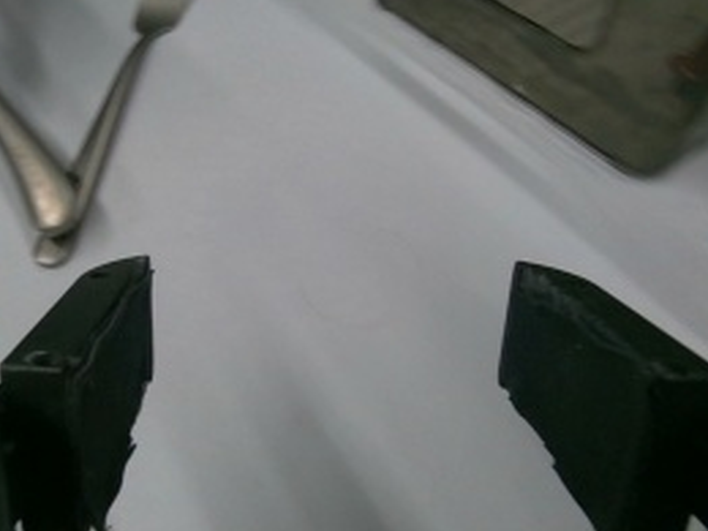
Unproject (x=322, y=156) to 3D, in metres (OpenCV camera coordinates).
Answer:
(-0.012, -0.040, 0.220)

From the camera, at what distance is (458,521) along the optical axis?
0.492ft

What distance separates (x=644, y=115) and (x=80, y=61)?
227mm

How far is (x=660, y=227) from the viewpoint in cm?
20.2

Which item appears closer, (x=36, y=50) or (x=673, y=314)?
(x=673, y=314)

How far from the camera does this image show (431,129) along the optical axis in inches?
8.97

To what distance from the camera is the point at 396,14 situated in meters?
0.269

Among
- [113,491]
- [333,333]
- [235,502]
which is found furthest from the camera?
[333,333]

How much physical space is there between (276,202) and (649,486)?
0.507 ft

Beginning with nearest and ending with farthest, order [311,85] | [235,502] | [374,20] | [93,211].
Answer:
[235,502] → [93,211] → [311,85] → [374,20]

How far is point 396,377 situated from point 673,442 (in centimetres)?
10.3

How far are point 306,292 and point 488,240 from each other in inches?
2.41

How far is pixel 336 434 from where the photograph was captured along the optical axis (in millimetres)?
161

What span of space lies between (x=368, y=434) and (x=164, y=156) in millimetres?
130

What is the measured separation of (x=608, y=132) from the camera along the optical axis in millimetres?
212

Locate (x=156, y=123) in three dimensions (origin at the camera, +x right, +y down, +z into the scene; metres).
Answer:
(-0.080, -0.058, 0.230)

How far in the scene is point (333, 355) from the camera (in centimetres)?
17.4

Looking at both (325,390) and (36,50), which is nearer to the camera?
(325,390)

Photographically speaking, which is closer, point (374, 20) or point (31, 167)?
point (31, 167)

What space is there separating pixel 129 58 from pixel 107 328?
21.5 cm

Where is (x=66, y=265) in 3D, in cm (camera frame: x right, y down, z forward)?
(-9.8, 0.0, 19.1)

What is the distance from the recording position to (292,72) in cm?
24.8

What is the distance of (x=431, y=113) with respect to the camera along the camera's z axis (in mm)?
233
